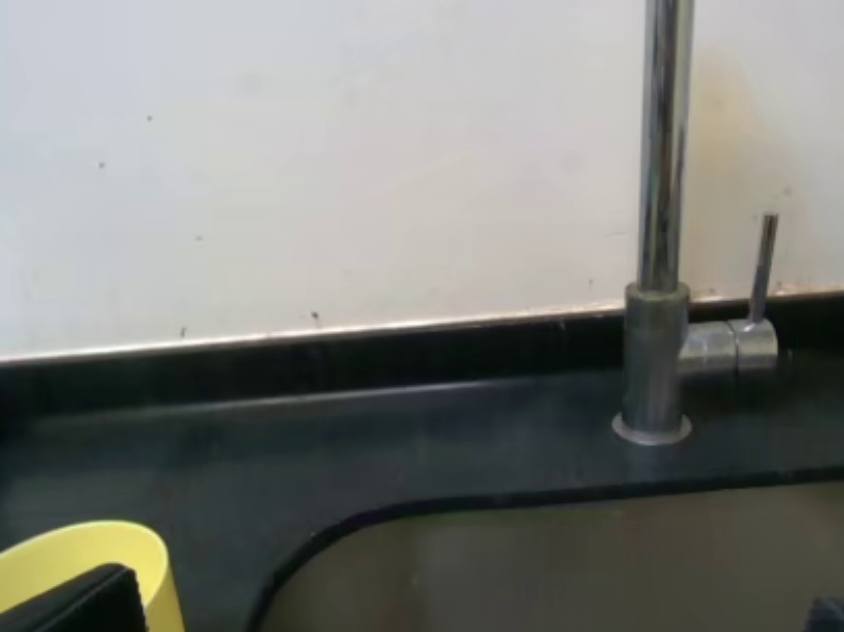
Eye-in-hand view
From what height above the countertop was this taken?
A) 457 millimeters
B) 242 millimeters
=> B)
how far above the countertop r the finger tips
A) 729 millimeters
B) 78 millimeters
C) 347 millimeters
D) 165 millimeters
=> D)
